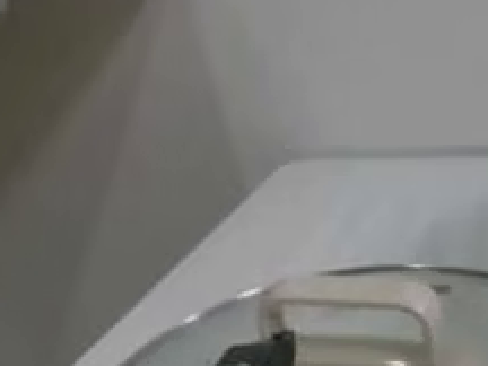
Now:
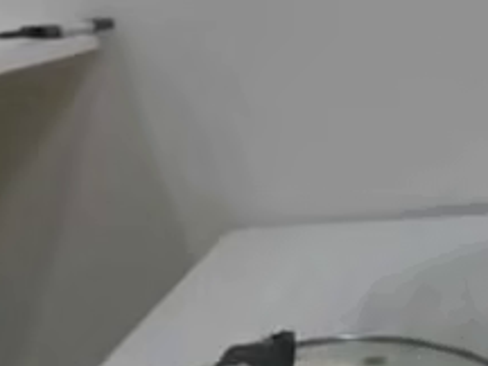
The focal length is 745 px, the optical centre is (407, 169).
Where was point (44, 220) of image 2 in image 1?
[103, 142]
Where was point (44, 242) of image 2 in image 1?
[102, 164]
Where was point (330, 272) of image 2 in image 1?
[390, 202]
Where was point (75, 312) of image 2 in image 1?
[132, 235]
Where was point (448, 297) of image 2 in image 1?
out of view
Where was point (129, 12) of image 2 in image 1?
out of view
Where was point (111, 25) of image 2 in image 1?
out of view
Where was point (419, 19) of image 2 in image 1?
out of view
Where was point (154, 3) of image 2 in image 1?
out of view
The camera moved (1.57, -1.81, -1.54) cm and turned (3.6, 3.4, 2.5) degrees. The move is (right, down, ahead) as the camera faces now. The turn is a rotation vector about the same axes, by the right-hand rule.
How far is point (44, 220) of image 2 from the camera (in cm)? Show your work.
Same point in image 1: (103, 142)
Lens distortion: small
With the camera's turn undone = (103, 142) rotated by (-3.6, -3.4, -2.5) degrees = (50, 203)
Parallax in y = 203 − 220 = -17 px
Pixels from centre = 203 − 169 = 34 px
Depth = (focal length × move down − pixels from centre × move ahead) ÷ parallax = (745 × (-1.81) − 34 × (-1.54)) ÷ (-17) = (-1348.45 − (-52.36)) ÷ (-17) = -1296.09 ÷ (-17) = 76.2 cm
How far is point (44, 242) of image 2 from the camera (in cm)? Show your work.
Same point in image 1: (102, 164)
Lens distortion: small
With the camera's turn undone = (102, 164) rotated by (-3.6, -3.4, -2.5) degrees = (49, 226)
Parallax in y = 226 − 242 = -16 px
Pixels from centre = 226 − 169 = 57 px
Depth = (focal length × move down − pixels from centre × move ahead) ÷ parallax = (745 × (-1.81) − 57 × (-1.54)) ÷ (-16) = (-1348.45 − (-87.78)) ÷ (-16) = -1260.67 ÷ (-16) = 78.8 cm
